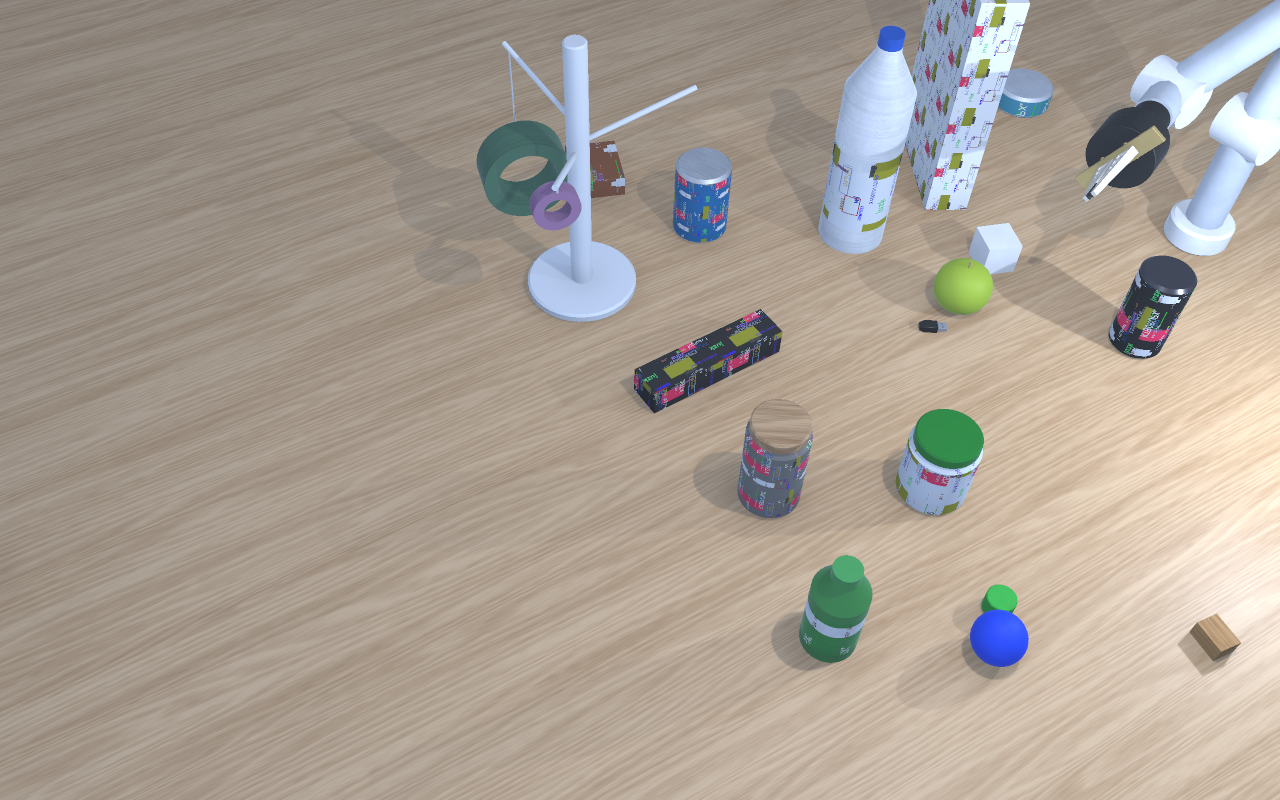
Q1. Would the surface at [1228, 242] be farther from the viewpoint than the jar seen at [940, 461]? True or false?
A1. True

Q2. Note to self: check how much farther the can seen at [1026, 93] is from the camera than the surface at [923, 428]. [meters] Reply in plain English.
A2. 0.50 m, approximately.

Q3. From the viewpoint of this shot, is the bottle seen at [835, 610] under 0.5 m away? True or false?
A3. False

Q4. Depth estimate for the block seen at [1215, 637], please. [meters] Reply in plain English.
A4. Its depth is about 1.17 m.

